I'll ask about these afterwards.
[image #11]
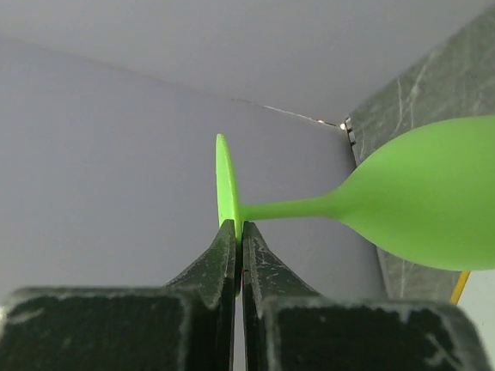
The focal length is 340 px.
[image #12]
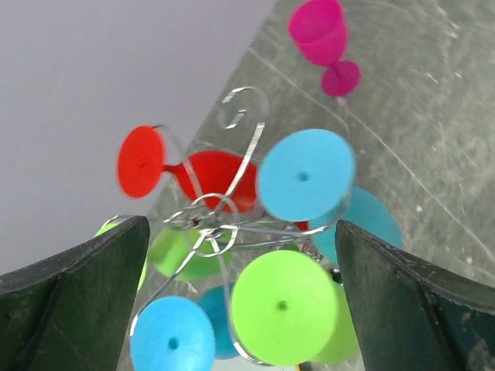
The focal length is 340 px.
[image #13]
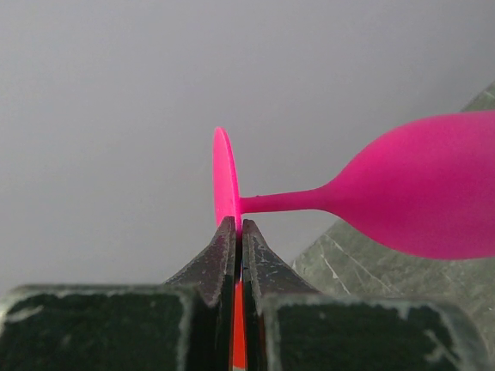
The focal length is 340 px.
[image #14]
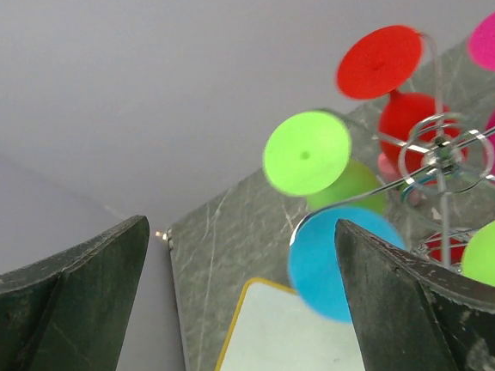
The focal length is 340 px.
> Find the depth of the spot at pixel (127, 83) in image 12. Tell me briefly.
Depth: 598 mm.
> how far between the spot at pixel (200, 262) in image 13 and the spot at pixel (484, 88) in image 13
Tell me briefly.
Roughly 732 mm.
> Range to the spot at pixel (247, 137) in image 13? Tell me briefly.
Looks like 526 mm.
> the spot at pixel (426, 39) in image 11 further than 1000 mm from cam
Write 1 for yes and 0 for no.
0
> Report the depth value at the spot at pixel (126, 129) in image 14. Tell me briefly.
599 mm or so.
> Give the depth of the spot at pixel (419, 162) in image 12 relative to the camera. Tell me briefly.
Estimated at 530 mm.
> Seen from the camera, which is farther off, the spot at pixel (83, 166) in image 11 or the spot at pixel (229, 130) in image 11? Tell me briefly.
It would be the spot at pixel (229, 130) in image 11.
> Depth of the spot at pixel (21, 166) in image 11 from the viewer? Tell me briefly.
365 mm, roughly.
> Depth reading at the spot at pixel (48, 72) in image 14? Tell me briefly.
It's 493 mm away.
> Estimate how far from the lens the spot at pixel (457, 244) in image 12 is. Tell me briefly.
Estimated at 477 mm.
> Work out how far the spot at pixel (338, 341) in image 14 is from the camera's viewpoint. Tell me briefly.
It's about 453 mm away.
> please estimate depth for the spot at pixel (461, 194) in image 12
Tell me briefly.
I'd say 491 mm.
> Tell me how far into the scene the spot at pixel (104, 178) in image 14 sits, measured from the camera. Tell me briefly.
666 mm.
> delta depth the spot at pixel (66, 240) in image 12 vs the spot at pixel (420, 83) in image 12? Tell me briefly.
by 93 mm
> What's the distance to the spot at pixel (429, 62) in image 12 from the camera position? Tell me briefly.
564 mm or so.
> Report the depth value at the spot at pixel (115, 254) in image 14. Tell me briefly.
Somewhere near 113 mm.
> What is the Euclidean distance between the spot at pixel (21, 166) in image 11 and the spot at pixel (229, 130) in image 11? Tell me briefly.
They're about 288 mm apart.
